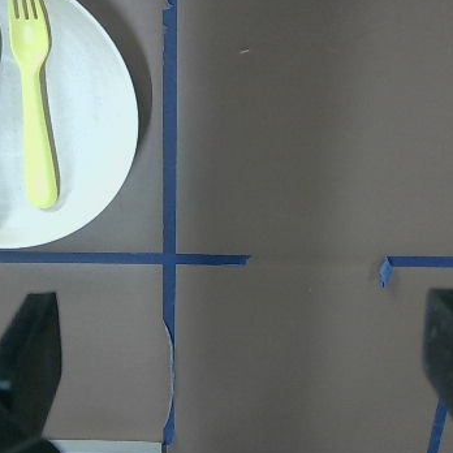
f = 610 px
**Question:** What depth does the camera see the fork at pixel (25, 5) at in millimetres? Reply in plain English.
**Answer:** About 393 mm.

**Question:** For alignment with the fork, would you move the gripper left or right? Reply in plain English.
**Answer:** Left, judging by the image.

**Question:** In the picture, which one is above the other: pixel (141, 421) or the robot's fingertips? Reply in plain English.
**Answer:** In the picture, the robot's fingertips are above pixel (141, 421).

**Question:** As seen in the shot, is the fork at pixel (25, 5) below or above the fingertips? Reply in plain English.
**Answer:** In the shot, the fork at pixel (25, 5) is above the fingertips.

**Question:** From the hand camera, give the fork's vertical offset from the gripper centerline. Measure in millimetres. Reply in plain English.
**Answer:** A correction of 85 mm up.

